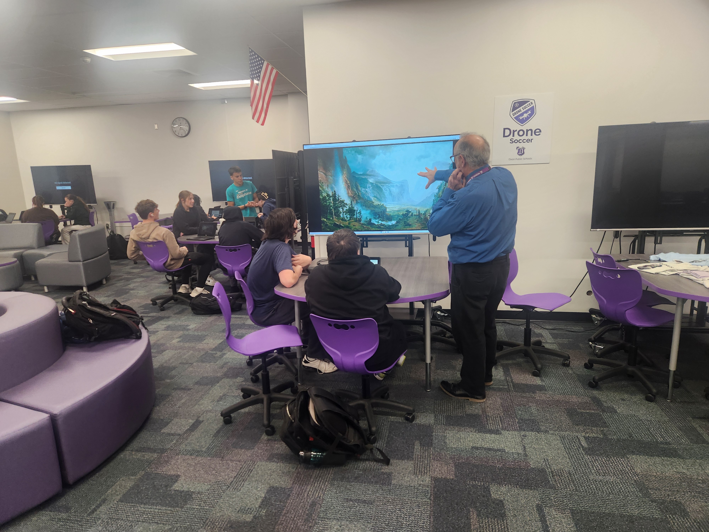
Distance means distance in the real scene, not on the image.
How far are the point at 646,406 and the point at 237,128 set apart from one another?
7.95m

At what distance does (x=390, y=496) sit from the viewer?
2.02 m

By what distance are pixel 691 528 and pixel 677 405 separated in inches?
45.2

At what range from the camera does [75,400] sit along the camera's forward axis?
2.12 meters

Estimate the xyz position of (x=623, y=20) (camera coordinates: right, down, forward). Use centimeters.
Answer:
(230, -210, 366)

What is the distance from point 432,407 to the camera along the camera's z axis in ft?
9.10

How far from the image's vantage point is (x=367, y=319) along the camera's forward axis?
7.22ft

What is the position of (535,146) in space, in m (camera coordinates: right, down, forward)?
(1.68, -1.11, 3.97)

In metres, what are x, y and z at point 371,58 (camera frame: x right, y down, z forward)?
(0.16, -1.96, 4.05)

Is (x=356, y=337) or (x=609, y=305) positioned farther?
(x=609, y=305)

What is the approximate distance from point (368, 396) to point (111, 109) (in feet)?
29.3

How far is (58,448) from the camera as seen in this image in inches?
81.3

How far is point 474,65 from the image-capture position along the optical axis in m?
3.93

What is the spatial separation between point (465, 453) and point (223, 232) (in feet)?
11.3

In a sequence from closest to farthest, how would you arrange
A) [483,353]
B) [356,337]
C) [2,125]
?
[356,337] → [483,353] → [2,125]

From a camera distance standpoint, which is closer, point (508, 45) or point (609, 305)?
point (609, 305)

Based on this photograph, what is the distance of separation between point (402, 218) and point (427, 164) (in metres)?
0.52

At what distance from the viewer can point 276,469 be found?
2.24 m

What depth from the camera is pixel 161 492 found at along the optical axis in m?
2.10

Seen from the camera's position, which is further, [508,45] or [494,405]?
[508,45]

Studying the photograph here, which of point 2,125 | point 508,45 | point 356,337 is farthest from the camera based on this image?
point 2,125

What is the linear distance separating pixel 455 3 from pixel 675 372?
343cm

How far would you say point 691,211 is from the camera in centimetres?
355
